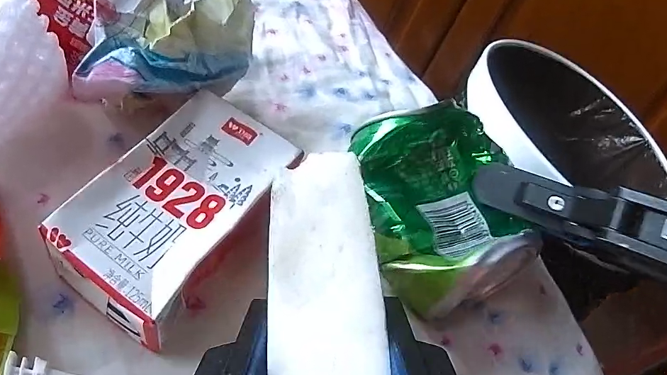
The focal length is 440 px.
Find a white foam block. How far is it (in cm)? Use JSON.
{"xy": [329, 295], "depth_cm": 10.6}
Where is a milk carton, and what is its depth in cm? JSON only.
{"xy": [173, 224], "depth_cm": 12.4}
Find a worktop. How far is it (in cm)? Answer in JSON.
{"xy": [520, 359], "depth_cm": 15.8}
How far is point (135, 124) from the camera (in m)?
0.173
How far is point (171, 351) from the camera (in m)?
0.126
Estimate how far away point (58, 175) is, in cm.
14.7
